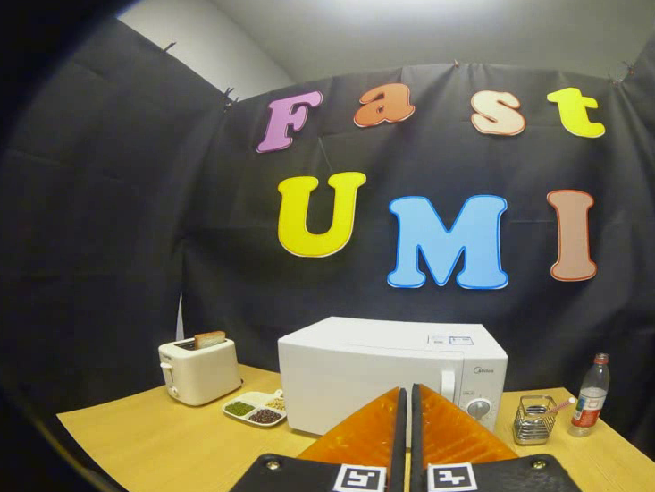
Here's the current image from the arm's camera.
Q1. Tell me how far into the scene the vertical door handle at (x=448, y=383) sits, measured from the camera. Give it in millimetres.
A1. 361 mm

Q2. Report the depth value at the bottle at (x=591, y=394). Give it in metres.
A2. 0.295 m

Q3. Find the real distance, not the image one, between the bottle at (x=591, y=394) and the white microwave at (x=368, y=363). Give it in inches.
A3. 16.8 in

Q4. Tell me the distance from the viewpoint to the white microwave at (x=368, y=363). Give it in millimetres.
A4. 424 mm

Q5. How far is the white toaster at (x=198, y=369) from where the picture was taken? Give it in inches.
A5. 24.4 in

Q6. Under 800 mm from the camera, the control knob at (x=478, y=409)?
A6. yes

